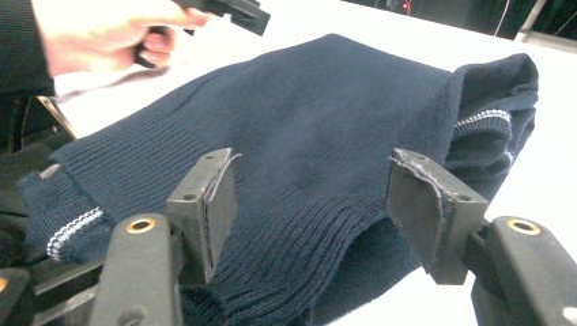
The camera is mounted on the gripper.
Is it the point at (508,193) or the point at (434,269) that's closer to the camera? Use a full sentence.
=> Between the point at (508,193) and the point at (434,269), the one that comes first in depth is the point at (434,269).
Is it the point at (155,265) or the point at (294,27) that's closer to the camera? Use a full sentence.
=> Between the point at (155,265) and the point at (294,27), the one that comes first in depth is the point at (155,265).
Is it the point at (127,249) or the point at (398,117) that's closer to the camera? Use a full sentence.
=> Between the point at (127,249) and the point at (398,117), the one that comes first in depth is the point at (127,249).
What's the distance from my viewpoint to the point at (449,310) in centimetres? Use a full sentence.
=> From the lens, the point at (449,310) is about 15.1 centimeters away.
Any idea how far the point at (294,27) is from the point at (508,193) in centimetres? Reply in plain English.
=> Straight-line distance, the point at (294,27) to the point at (508,193): 35.9 centimeters.
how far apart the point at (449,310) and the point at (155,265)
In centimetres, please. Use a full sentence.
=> The actual distance between the point at (449,310) and the point at (155,265) is close to 15.5 centimeters.
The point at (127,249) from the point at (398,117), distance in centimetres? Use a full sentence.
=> The straight-line distance between the point at (127,249) and the point at (398,117) is 23.9 centimeters.
